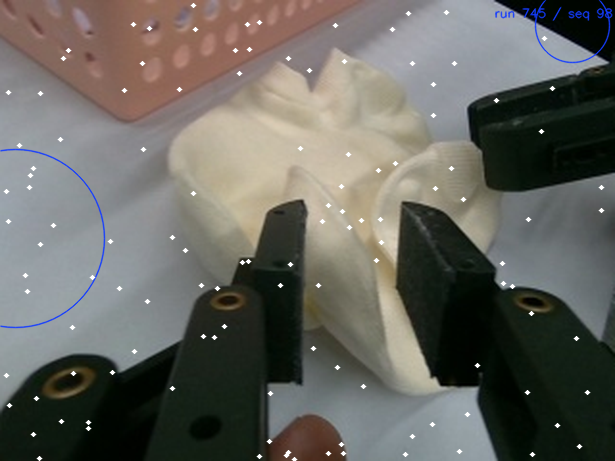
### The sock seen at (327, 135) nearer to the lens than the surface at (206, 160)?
no

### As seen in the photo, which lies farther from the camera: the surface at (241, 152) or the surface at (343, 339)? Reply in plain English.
It would be the surface at (241, 152).

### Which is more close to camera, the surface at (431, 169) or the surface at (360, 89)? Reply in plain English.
The surface at (431, 169) is nearer.

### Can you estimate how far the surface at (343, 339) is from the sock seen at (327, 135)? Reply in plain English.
approx 0.098 m

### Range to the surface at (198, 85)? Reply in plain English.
Estimated at 0.188 m.

